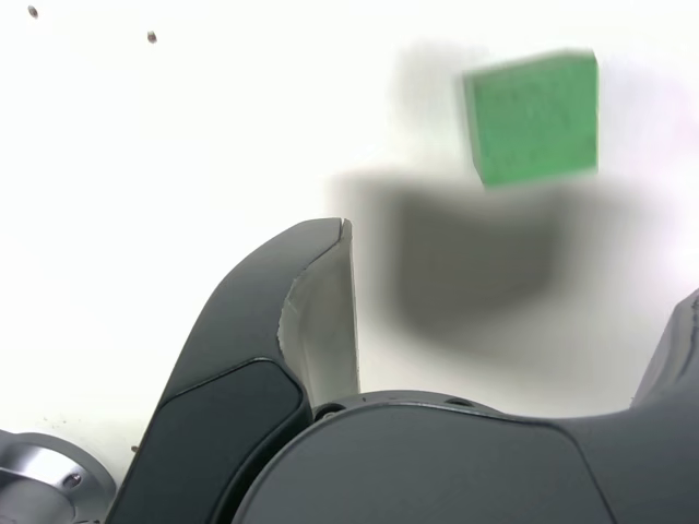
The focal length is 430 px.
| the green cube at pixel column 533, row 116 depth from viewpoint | 15 cm |
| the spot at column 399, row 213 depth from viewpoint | 22 cm |
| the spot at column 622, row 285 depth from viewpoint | 22 cm |
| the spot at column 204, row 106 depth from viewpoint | 21 cm |
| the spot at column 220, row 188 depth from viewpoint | 22 cm |
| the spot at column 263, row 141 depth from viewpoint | 21 cm |
